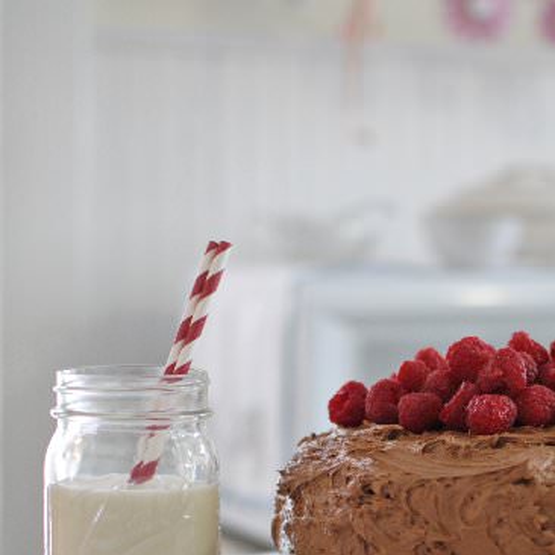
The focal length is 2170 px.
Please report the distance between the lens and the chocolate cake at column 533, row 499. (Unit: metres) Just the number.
0.933
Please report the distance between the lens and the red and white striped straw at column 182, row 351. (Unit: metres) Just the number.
0.950
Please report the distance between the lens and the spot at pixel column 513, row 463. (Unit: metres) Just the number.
0.939
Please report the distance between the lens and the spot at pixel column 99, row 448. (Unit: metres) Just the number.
0.960
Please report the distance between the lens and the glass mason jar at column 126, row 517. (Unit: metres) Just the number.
0.938
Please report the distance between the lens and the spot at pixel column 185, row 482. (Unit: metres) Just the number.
0.962
